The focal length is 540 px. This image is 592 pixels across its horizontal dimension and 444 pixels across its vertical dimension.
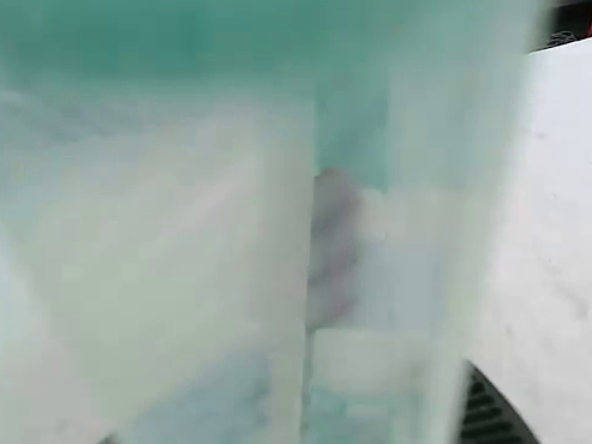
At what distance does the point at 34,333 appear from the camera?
25.0 centimetres

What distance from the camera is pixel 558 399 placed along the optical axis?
21.1cm

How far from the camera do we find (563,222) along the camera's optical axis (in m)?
0.28

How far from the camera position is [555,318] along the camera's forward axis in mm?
234

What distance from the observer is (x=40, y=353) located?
24.1 cm

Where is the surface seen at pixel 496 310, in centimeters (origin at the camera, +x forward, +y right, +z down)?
(22.4, 8.1, 3.6)

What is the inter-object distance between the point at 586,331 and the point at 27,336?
0.804ft

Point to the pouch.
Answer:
[209,196]

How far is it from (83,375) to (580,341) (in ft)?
0.69

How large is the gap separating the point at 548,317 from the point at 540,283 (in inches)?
0.84

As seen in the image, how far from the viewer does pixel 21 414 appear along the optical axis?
0.22m

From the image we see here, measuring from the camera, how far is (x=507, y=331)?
0.23 metres

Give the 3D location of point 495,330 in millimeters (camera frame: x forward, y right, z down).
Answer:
(220, 80, 43)

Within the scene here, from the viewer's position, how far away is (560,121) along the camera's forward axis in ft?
1.12
